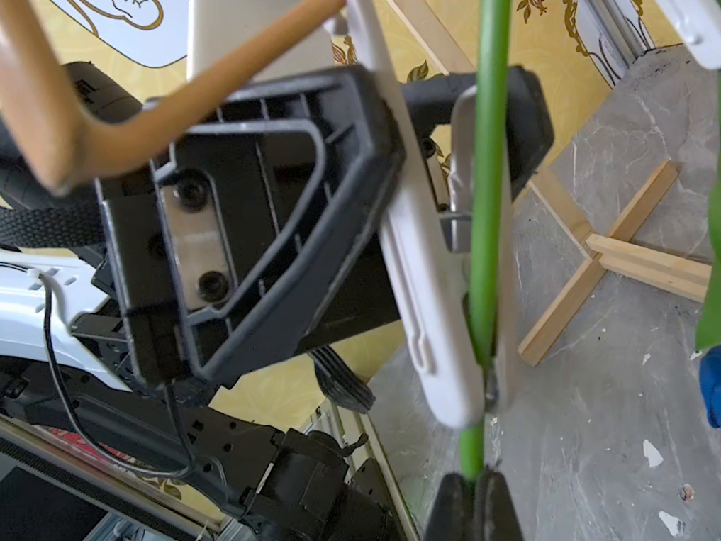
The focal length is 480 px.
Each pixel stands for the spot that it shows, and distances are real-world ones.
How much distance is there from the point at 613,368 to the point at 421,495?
0.759 feet

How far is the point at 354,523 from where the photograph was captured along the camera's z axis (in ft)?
1.572

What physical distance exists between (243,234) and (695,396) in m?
0.365

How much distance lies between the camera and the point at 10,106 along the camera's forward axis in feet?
0.238

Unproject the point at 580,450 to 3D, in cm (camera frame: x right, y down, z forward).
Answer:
(18.7, 14.2, 38.8)

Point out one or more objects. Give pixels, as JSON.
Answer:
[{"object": "white clothespin", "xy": [415, 276]}]

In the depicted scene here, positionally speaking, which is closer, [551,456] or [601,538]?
[601,538]

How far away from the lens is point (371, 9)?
0.289ft

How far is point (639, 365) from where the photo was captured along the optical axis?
38.8cm

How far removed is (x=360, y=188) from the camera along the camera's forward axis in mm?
90

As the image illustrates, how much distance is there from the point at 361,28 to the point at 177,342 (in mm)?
94

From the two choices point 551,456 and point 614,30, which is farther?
point 614,30

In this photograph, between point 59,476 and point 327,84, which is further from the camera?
point 59,476

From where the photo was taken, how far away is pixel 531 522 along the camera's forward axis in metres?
0.387

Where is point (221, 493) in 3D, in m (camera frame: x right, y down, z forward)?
(-0.106, 0.168, 0.443)

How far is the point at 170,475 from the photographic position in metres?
0.449

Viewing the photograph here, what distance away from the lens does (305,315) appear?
0.116m

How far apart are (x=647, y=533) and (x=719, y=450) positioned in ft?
0.239
